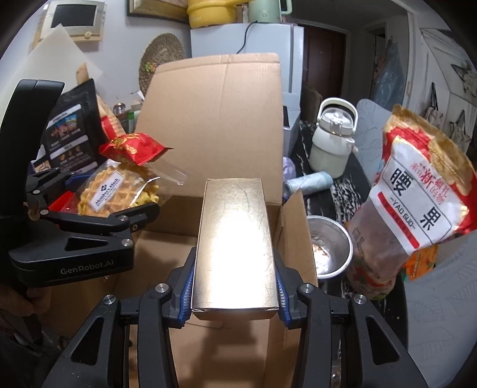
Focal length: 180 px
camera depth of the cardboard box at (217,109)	234 mm
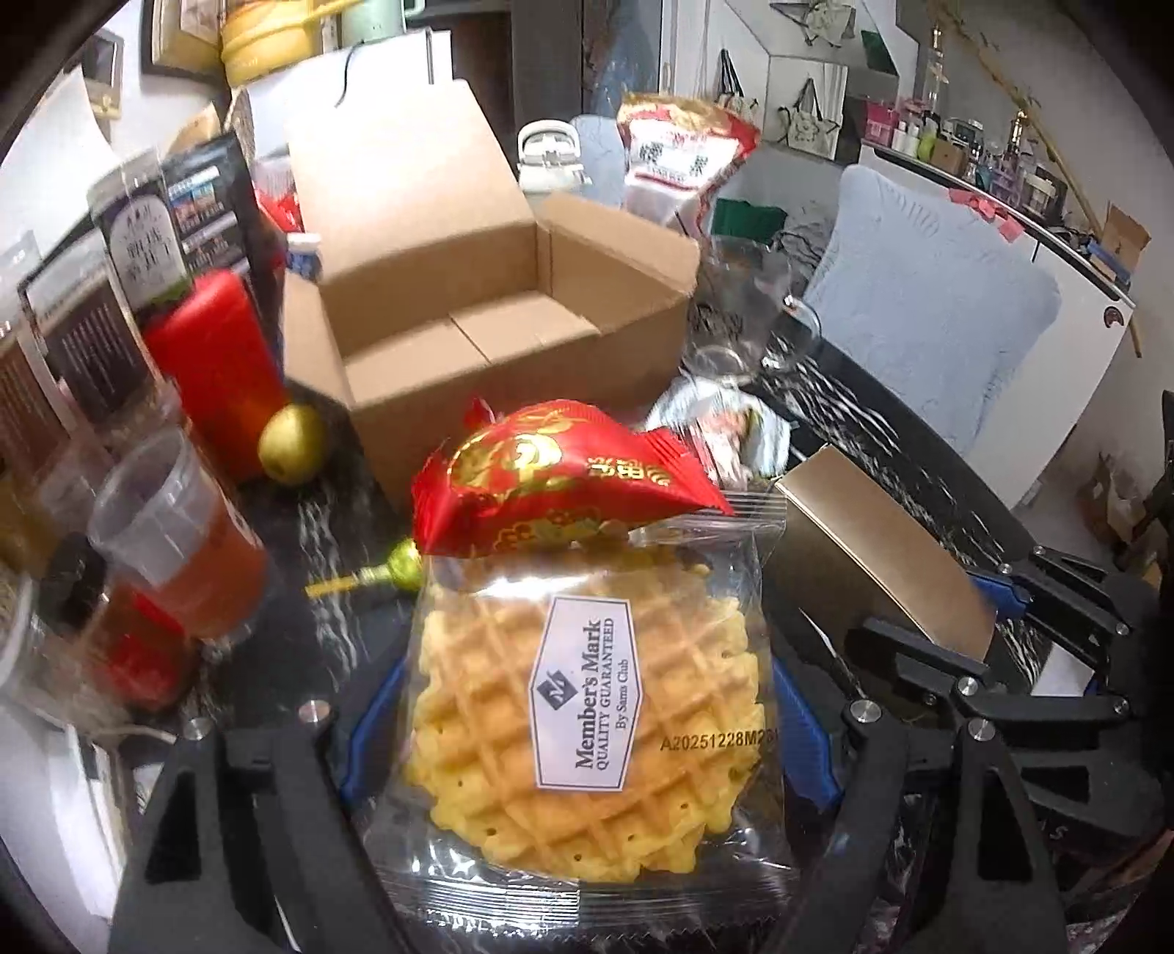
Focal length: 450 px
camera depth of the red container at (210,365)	218 mm
